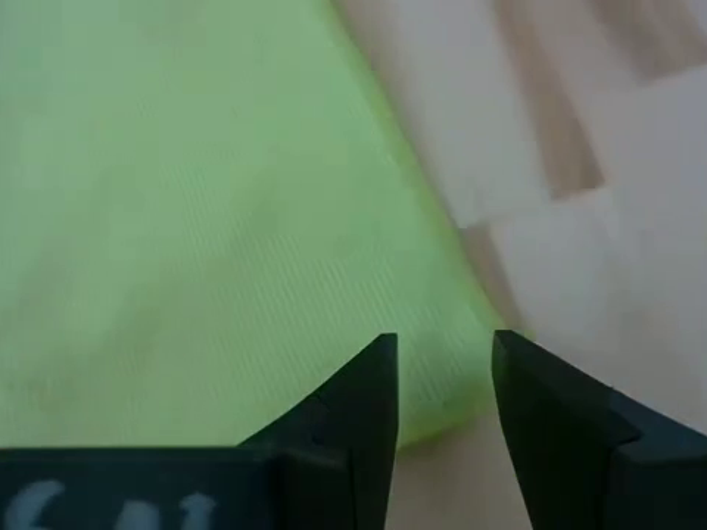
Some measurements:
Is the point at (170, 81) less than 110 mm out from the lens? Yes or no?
No.
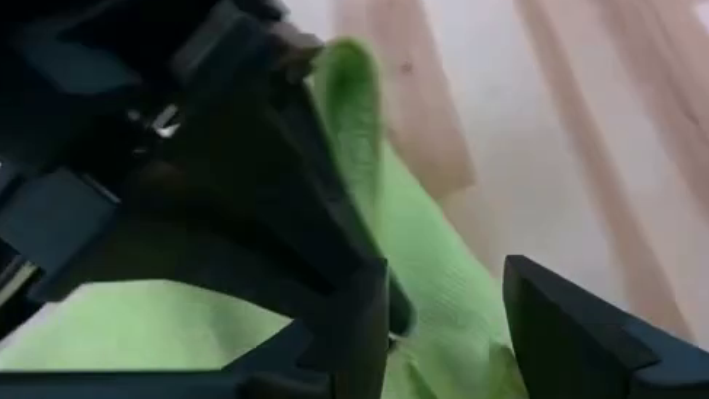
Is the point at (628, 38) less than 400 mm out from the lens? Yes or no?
Yes.
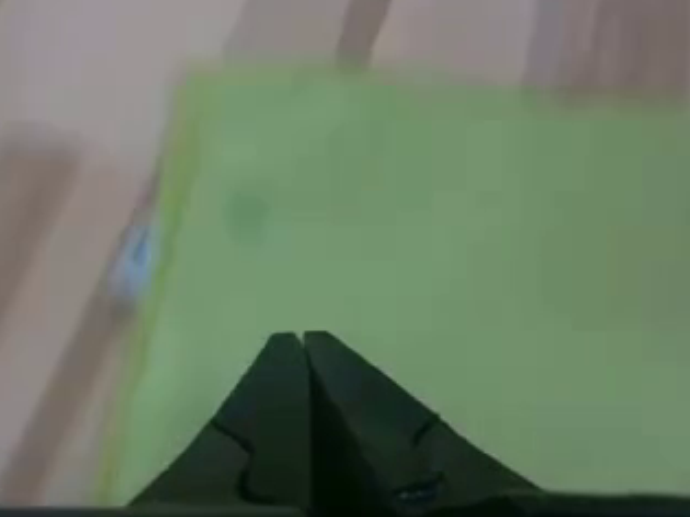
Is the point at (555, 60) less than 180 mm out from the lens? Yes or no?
No.
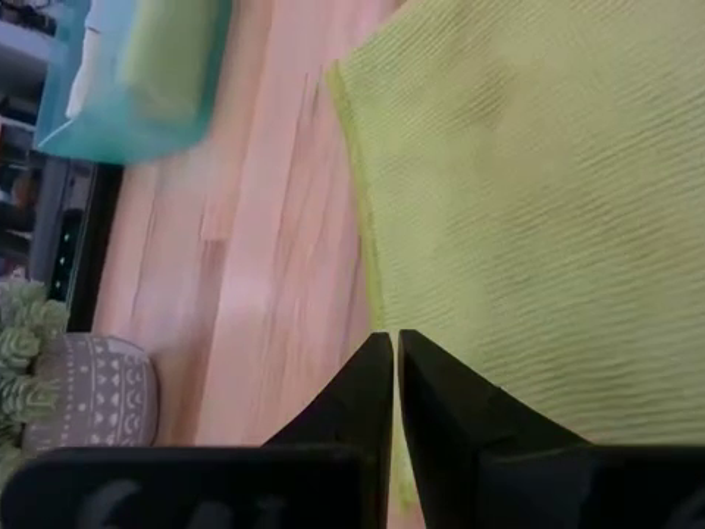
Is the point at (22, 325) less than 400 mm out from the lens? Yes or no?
Yes.
